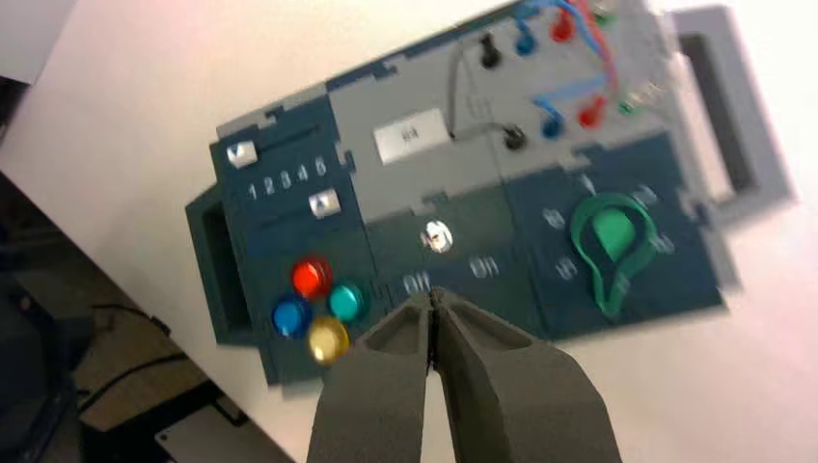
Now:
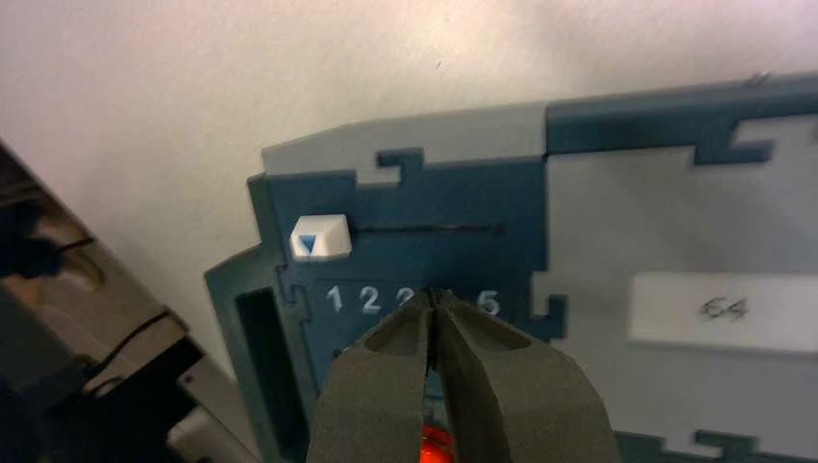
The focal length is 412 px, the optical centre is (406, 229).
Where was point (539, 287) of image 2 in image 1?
[339, 149]
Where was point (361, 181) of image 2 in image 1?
[260, 127]
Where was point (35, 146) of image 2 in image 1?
[78, 218]
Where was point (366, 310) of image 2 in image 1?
[268, 192]
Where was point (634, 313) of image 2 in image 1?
[379, 148]
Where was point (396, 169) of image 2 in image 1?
[274, 116]
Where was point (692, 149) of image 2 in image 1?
[372, 74]
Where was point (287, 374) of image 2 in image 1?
[233, 271]
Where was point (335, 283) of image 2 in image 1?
[251, 181]
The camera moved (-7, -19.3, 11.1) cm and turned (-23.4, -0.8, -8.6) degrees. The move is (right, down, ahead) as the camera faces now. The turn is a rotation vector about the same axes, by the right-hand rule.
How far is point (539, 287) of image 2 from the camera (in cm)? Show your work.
In image 1: (339, 149)
Lens distortion: small
Without the rotation = (339, 149) rotated by (23.4, 0.8, 8.6) degrees = (362, -63)
Parallax in y = -63 - 287 = -350 px
Pixels from centre = -63 - 229 = -292 px
Depth = (focal length × move down - pixels from centre × move ahead) / parallax = (412 × (-19.3) - (-292) × 11.1) / (-350) = (-7951.6 - (-3241.2)) / (-350) = -4710.4 / (-350) = 13.5 cm
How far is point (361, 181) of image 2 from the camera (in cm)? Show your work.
In image 1: (260, 127)
Lens distortion: small
Without the rotation = (260, 127) rotated by (23.4, 0.8, 8.6) degrees = (269, -111)
Parallax in y = -111 - 181 = -292 px
Pixels from centre = -111 - 229 = -340 px
Depth = (focal length × move down - pixels from centre × move ahead) / parallax = (412 × (-19.3) - (-340) × 11.1) / (-292) = (-7951.6 - (-3774)) / (-292) = -4177.6 / (-292) = 14.3 cm
